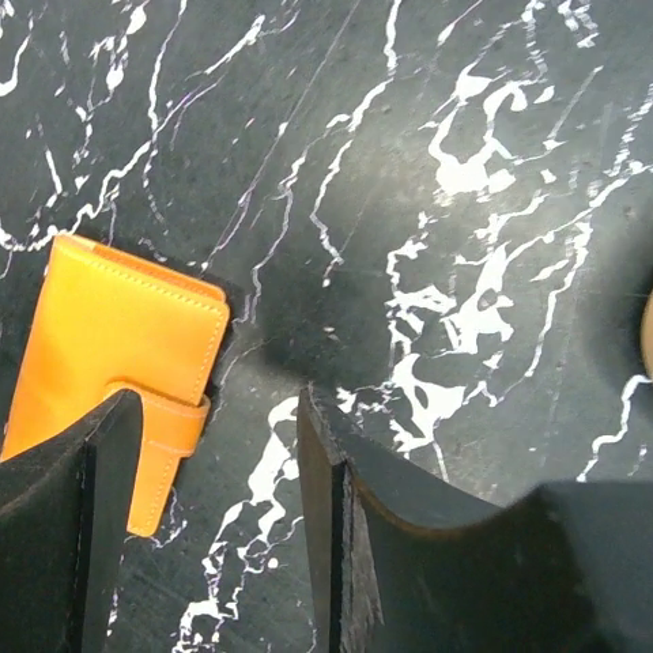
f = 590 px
how much to nudge the hand left or right for the card holder near <131, 320> 3.4 cm left
Along the approach axis, how far is the card holder near <131, 320> ahead of the jaws? Approx. 6.4 cm
